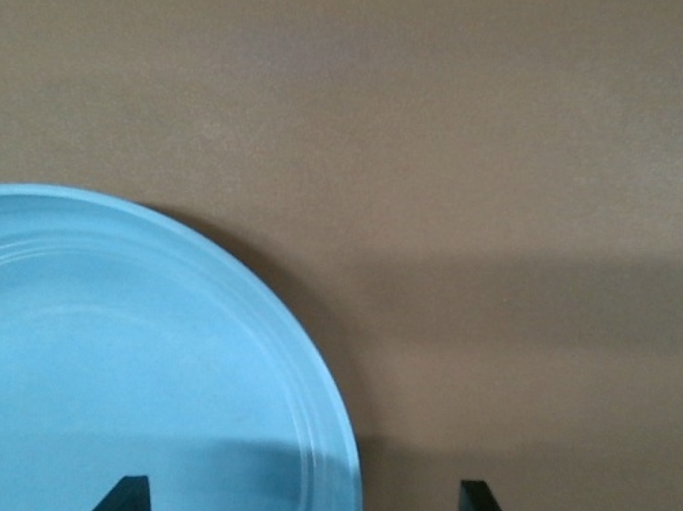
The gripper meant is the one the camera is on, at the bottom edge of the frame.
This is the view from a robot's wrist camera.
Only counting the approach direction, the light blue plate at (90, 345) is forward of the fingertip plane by 0.023 metres.
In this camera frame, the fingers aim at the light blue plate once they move up.
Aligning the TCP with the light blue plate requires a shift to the left.
